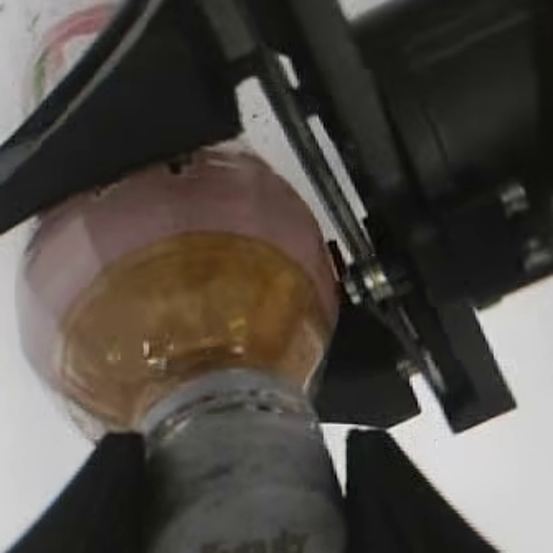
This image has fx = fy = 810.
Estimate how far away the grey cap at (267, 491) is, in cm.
10.9
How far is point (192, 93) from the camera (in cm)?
13.5
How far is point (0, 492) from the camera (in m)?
0.37
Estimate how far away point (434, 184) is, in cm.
13.5
